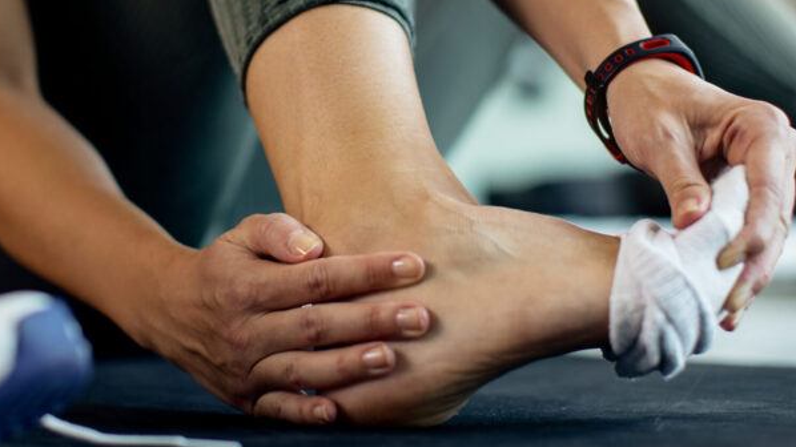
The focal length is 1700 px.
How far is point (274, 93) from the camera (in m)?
0.884
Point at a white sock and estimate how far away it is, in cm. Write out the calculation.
Position in the image: (674, 286)
Edge pixels: (624, 377), (739, 166)
Apparent span = sqrt((739 - 624)^2 + (377 - 166)^2) = 240 px
True span: about 11.0 cm
Distance = focal length * true span / apparent span = 1700 * 11.0 / 240 = 77.9 cm
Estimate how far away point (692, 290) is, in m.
0.774
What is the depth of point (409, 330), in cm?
79.3
